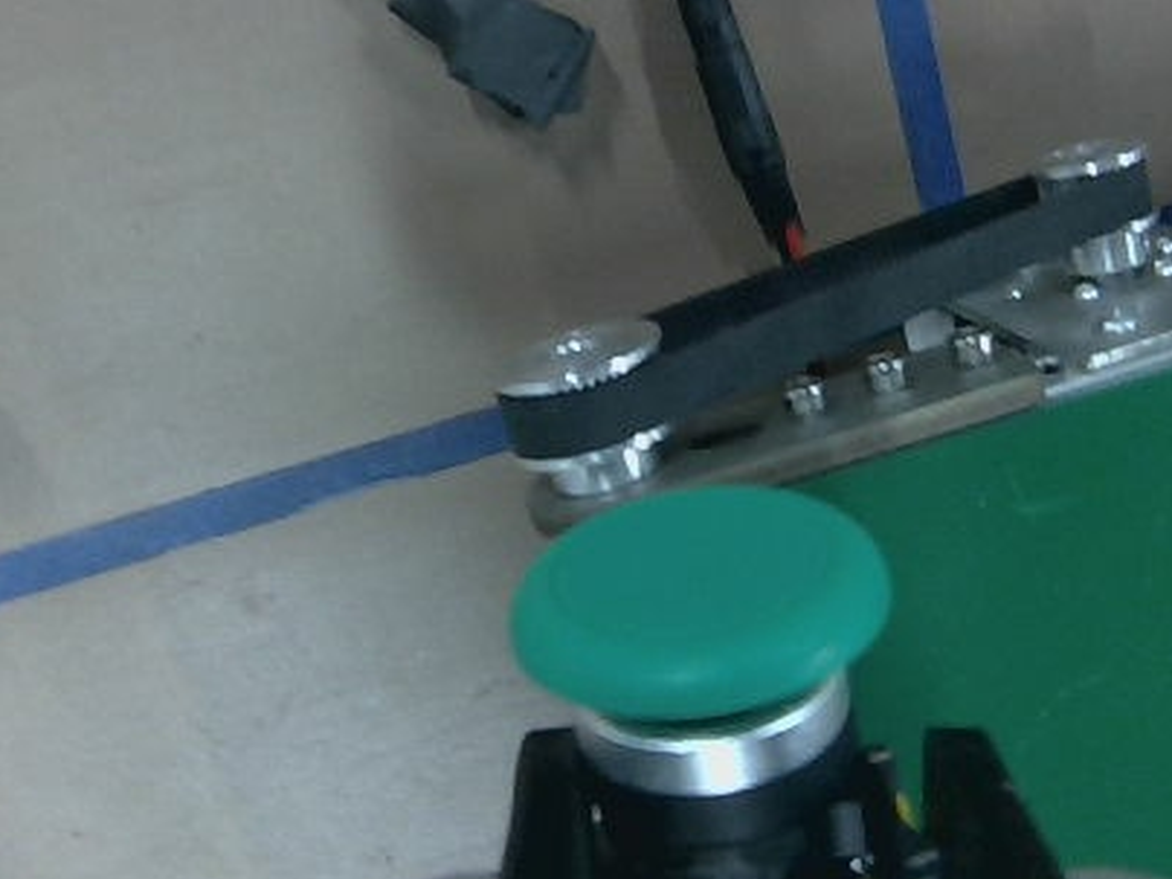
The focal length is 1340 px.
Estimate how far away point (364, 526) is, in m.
0.28
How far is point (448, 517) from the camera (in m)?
0.28
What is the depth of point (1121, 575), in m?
0.22
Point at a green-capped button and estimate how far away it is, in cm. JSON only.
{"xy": [715, 599], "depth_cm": 13.9}
